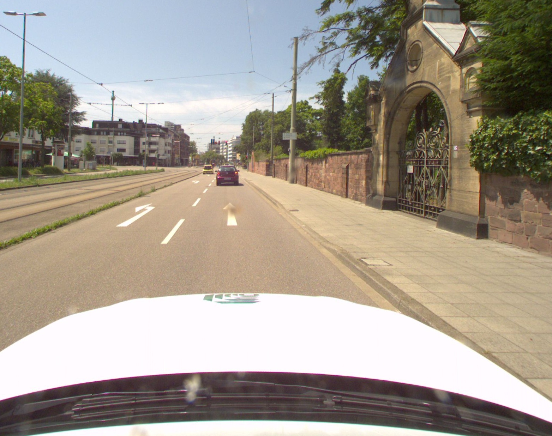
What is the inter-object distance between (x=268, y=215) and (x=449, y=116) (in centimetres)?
514

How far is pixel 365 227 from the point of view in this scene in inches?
330

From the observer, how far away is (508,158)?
21.2 ft

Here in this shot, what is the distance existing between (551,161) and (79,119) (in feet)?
240

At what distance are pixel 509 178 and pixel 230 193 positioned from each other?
12524 mm

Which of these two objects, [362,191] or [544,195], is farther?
[362,191]

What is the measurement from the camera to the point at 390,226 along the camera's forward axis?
844cm

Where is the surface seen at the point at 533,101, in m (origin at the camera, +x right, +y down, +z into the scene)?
(4.24, -1.98, 6.20)

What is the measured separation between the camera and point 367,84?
447 inches

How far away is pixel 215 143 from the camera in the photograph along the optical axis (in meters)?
63.2

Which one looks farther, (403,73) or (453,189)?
(403,73)

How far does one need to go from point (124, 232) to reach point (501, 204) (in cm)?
757

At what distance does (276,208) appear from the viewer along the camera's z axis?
11.8 m

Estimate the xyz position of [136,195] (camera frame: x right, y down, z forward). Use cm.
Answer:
(-656, -98, 1516)

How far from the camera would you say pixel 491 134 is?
657 centimetres

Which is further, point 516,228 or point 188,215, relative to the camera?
point 188,215

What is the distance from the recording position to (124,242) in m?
6.64

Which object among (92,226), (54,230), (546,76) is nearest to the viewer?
(546,76)

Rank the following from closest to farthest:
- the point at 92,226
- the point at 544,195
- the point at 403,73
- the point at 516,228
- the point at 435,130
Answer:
1. the point at 544,195
2. the point at 516,228
3. the point at 92,226
4. the point at 435,130
5. the point at 403,73

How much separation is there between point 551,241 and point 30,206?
13684 millimetres

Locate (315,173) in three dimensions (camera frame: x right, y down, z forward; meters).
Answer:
(2.11, -2.53, 19.83)

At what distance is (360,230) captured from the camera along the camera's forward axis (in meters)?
7.91

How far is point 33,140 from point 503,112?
55326 millimetres
